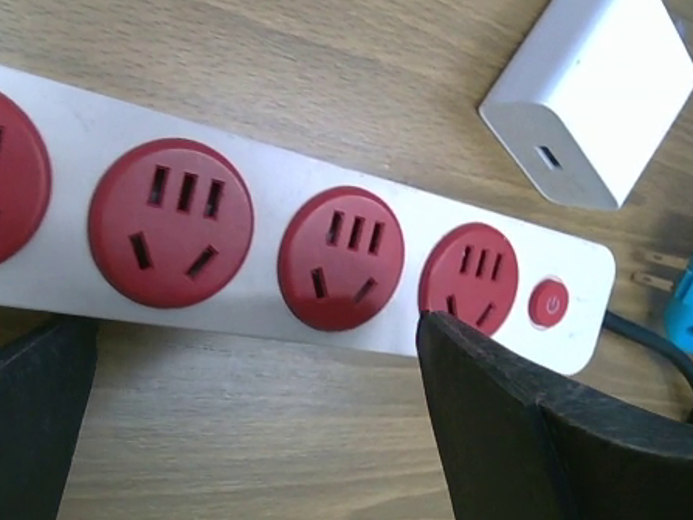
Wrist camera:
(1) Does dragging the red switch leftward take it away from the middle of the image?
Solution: no
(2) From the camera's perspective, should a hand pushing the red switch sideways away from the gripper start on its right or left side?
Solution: left
